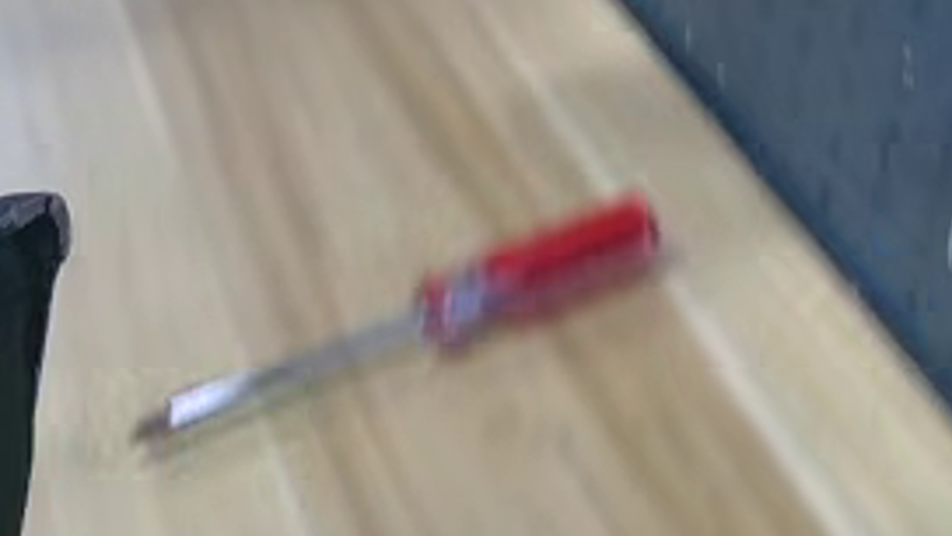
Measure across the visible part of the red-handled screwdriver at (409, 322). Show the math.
Real size ~ 17.8 cm
Edge pixels: (138, 430), (656, 226)
Apparent size = sqrt((656 - 138)**2 + (430 - 226)**2) = 557 px
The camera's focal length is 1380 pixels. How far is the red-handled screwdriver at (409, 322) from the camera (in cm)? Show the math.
Depth = focal length * real size / apparent size = 1380 * 17.8 / 557 = 44.1 cm
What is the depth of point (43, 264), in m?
0.100
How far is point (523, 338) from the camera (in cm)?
43.5
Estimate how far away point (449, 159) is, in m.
0.501
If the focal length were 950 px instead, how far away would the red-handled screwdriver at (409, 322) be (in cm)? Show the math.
Depth = focal length * real size / apparent size = 950 * 17.8 / 557 = 30.4 cm
